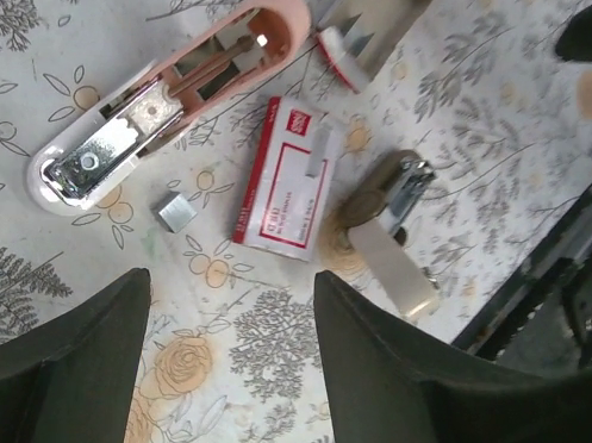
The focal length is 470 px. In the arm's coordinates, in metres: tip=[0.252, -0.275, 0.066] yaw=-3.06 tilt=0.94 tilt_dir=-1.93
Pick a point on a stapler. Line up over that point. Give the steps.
Stapler: pixel (253, 42)
Spot straight below the gripper: (166, 258)
Error right in the picture ≈ 0.003 m
Error up in the picture ≈ 0.073 m
Picture right, in the arm's axes = (cos(yaw), sin(yaw)) = (cos(-3.06), sin(-3.06)) = (-0.997, -0.082)
Picture up, in the arm's axes = (-sin(yaw), cos(yaw)) = (0.082, -0.997)
Move = error right · picture right + error up · picture up = 0.003 · (-0.997, -0.082) + 0.073 · (0.082, -0.997) = (0.003, -0.073) m
New position = tip + move = (0.252, -0.275) + (0.003, -0.073) = (0.255, -0.348) m
Distance to move = √(0.003² + (-0.073)²) = 0.073 m
Lined up before moving (within 0.02 m)? 0.073 ≥ 0.02, so no
